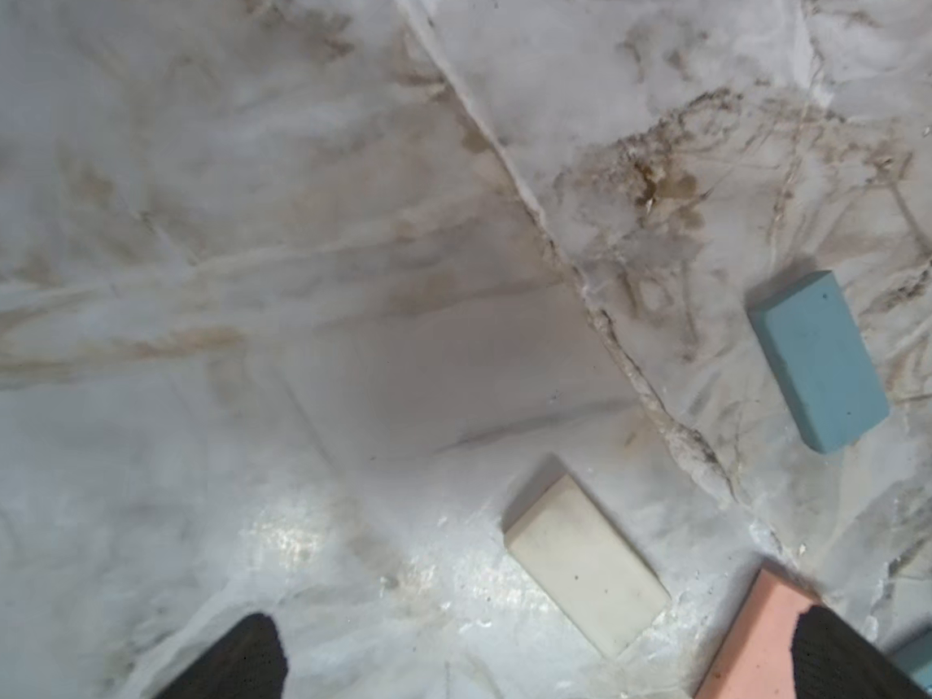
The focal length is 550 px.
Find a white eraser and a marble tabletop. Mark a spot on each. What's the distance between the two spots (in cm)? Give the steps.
White eraser: pixel (585, 553), depth ≈ 16.1 cm
Marble tabletop: pixel (145, 199), depth ≈ 13.9 cm
Gap in the image plane ≈ 14.6 cm
Depth gap = 16.1 − 13.9 = 2.2 cm
Straight-line distance = √(gap in the image plane² + depth gap²) = √(14.6² + 2.2²) = 14.8 cm
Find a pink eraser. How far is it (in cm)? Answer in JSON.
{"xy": [747, 666], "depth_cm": 15.9}
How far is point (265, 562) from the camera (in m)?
0.148
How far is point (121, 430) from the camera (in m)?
0.141
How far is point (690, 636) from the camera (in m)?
0.167
